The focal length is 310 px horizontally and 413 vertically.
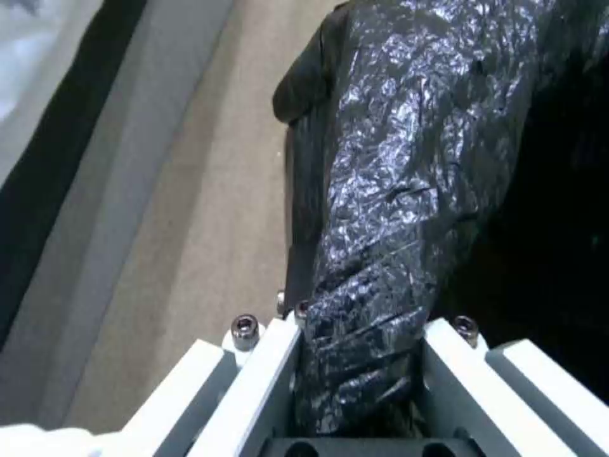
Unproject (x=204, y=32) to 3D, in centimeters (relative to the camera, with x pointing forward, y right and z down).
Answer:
(65.3, -21.5, -31.6)

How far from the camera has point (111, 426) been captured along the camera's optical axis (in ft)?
1.464

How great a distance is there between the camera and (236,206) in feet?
1.777

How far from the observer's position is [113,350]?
486 mm

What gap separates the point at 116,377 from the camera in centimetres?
47.0

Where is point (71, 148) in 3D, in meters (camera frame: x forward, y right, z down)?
(0.350, -0.268, -0.071)

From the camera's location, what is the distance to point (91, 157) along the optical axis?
0.435 metres

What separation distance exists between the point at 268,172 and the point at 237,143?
0.086 m

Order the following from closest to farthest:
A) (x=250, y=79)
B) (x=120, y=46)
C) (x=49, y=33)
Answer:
(x=49, y=33) → (x=120, y=46) → (x=250, y=79)

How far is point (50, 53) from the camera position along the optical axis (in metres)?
0.280

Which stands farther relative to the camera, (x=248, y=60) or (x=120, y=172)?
(x=248, y=60)

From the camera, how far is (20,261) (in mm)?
312

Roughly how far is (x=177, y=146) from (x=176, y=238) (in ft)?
0.522

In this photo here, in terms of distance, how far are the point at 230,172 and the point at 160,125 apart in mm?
148

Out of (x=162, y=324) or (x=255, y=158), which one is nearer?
(x=162, y=324)

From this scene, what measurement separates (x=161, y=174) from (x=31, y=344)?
0.945 feet

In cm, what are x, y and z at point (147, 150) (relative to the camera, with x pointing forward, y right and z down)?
(55.1, -28.3, -10.9)

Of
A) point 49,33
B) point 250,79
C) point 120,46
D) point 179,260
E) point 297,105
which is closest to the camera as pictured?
point 297,105

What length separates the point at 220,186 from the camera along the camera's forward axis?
0.562 metres

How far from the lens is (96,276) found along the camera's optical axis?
0.478 meters

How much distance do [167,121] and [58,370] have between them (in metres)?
0.354

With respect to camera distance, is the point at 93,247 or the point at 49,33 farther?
the point at 93,247

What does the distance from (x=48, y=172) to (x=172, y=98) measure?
1.001 ft
